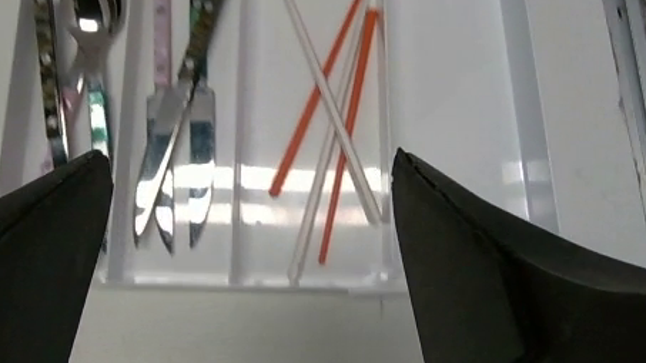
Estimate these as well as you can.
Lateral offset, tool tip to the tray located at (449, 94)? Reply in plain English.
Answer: Around 5.2 inches right.
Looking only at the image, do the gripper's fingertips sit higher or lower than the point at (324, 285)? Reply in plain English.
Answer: The gripper's fingertips are higher in the image.
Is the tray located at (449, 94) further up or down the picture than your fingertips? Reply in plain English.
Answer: The tray located at (449, 94) is further up in the picture.
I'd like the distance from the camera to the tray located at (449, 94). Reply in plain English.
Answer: The camera is 16.0 inches from the tray located at (449, 94).
